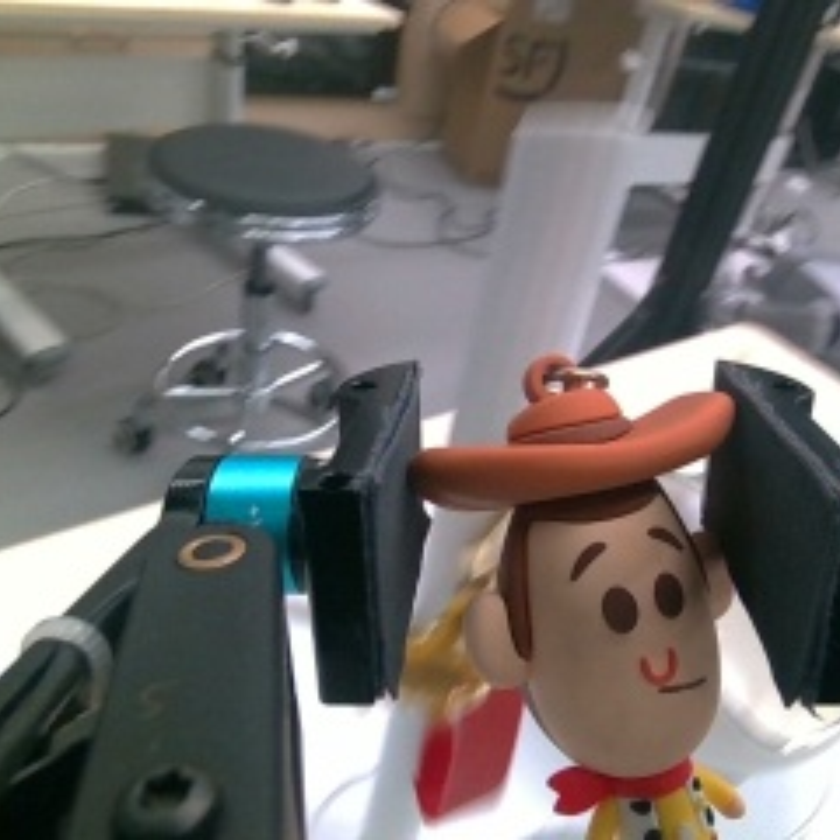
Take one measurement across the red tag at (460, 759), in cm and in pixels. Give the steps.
Real size: about 2.6 cm
Edge pixels: (417, 785), (517, 727)
Size in pixels = sqrt((517 - 417)^2 + (785 - 727)^2) = 116 px
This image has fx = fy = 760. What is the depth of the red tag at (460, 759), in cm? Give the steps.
Distance from the camera = focal length * real size / size in pixels = 760 * 2.6 / 116 = 17.0 cm
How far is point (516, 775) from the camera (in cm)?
28.5
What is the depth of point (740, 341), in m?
0.714
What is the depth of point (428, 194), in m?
2.388
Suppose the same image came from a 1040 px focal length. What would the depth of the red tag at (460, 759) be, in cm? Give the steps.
Distance from the camera = focal length * real size / size in pixels = 1040 * 2.6 / 116 = 23.3 cm
